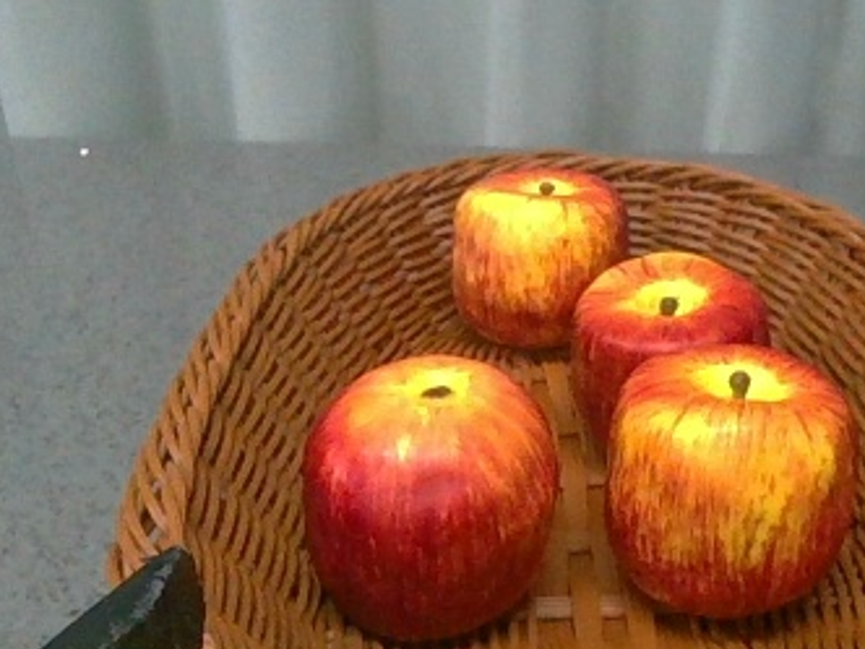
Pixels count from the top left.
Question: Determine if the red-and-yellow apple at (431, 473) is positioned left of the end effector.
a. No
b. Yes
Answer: b.

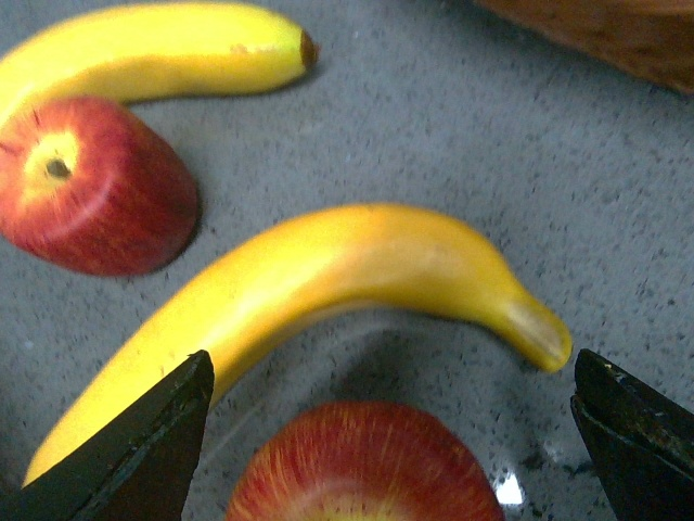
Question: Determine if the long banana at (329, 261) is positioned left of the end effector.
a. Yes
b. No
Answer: a.

